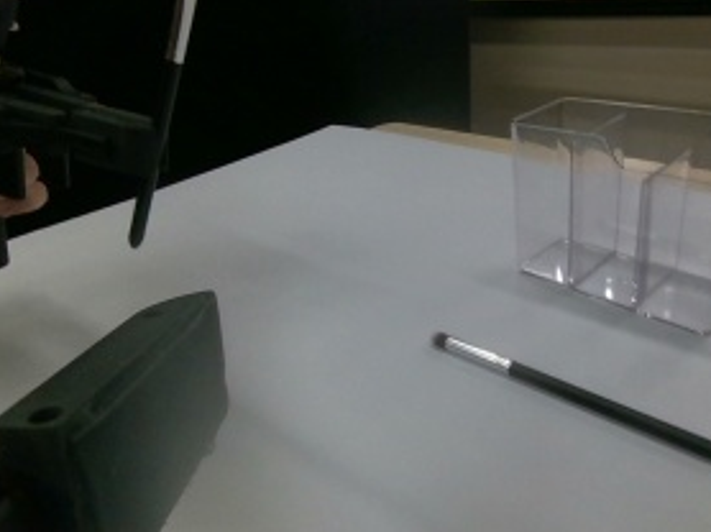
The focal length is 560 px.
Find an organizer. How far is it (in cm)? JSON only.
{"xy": [640, 177], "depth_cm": 27.7}
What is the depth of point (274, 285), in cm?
38.9
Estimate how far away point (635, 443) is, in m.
0.24
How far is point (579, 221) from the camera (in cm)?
31.6
